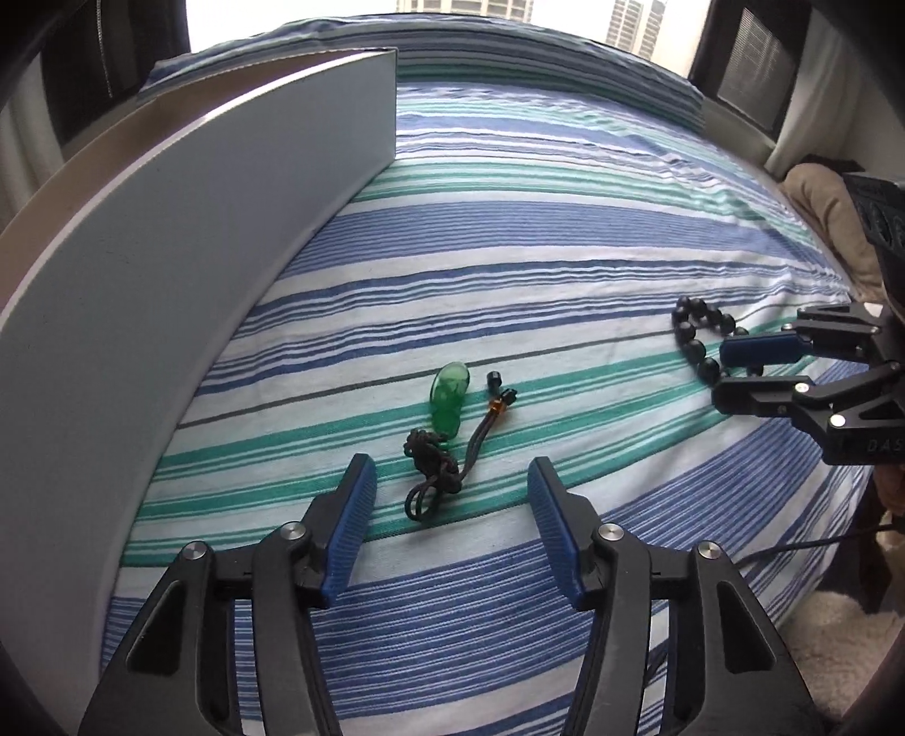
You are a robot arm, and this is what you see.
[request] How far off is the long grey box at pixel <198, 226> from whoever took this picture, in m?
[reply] 0.103 m, roughly.
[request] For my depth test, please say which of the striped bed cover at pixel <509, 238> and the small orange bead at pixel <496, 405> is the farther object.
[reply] The striped bed cover is the more distant one.
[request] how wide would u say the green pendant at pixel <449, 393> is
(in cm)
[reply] Something like 1.4 cm.
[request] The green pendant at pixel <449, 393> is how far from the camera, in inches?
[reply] The depth is 5.3 in.
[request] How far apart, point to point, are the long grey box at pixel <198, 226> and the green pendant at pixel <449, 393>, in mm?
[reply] approx 124 mm
